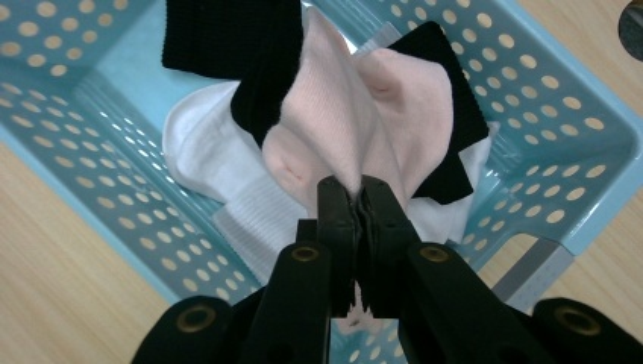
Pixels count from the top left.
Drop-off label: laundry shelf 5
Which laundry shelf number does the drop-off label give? Shelf 5
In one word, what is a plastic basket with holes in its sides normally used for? Storage
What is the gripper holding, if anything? Pale pink sock fabric
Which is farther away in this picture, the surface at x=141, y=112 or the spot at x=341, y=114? the surface at x=141, y=112
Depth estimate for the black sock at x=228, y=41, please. 22.5 centimetres
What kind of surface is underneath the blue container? A light wood-look surface
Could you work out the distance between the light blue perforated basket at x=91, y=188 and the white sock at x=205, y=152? 7.2 centimetres
